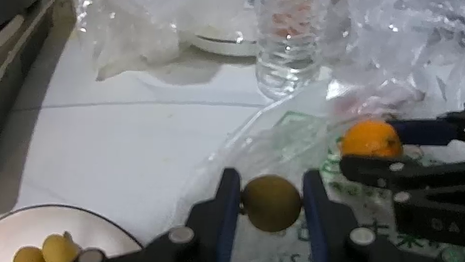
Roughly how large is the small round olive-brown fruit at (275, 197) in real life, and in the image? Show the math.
Physical span ≈ 2.3 cm
Endpoints: (250, 223), (290, 182)
Span in the image = √((290 − 250)² + (223 − 182)²) = 57 px
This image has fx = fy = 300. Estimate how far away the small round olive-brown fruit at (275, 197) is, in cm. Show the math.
Depth = focal length × physical span ÷ span in the image = 300 × 2.3 ÷ 57 = 12.1 cm
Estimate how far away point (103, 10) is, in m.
0.27
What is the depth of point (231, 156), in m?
0.19
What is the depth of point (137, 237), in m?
0.18
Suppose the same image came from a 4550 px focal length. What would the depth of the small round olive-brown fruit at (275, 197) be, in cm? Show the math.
Depth = focal length × physical span ÷ span in the image = 4550 × 2.3 ÷ 57 = 183.6 cm
